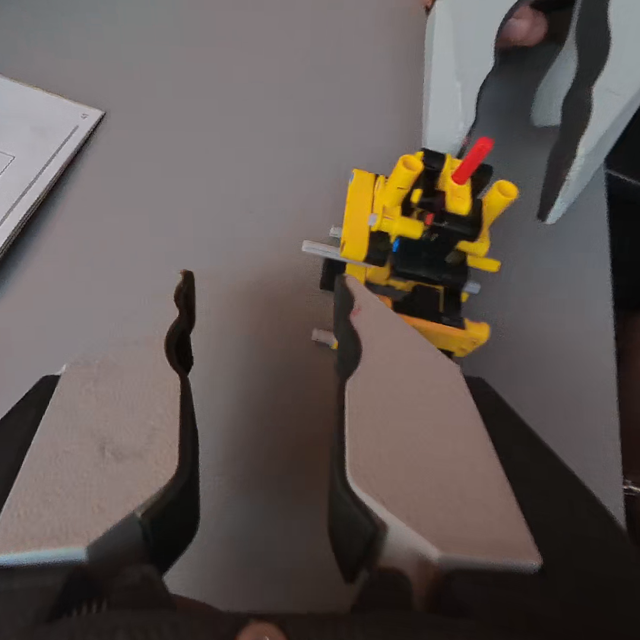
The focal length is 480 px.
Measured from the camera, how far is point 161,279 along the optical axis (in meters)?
0.178

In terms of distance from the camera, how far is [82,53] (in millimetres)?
213

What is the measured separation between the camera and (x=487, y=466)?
0.258 ft

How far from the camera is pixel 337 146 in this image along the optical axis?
22.7 cm

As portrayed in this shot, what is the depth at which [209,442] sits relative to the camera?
0.523ft

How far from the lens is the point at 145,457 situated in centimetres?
7.3

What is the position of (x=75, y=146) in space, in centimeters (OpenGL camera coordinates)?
(-10.3, 7.2, -18.9)

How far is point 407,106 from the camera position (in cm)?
25.0

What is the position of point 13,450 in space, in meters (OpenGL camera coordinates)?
(-0.050, -0.021, -0.072)

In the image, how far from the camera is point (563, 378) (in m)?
0.206

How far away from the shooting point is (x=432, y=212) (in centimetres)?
15.6

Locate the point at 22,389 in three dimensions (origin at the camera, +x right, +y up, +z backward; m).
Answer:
(-0.101, -0.023, -0.149)
